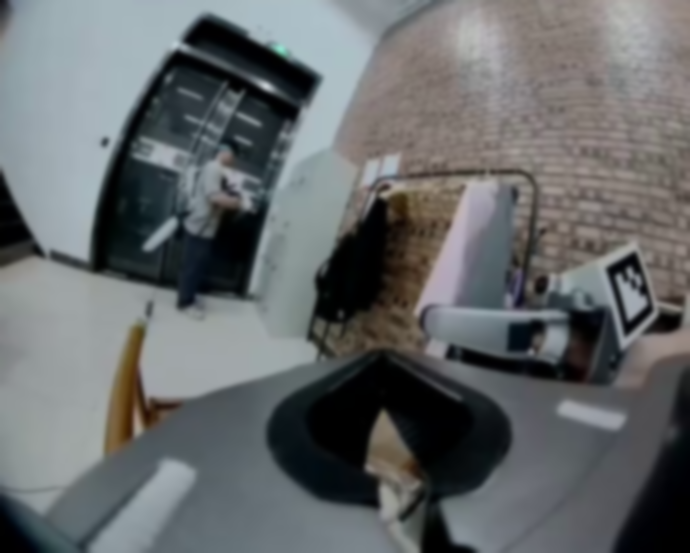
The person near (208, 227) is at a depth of 5.3 feet.
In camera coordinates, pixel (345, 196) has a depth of 6.1 feet.
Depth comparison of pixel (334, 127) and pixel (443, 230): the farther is pixel (334, 127).
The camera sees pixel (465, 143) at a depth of 3.2 feet.
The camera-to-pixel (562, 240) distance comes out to 1.8 feet.
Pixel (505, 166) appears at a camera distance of 2.5 feet.
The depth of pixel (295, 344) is 6.1 feet.
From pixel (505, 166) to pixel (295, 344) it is 6.9 feet.
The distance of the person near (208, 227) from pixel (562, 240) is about 8.0 feet.
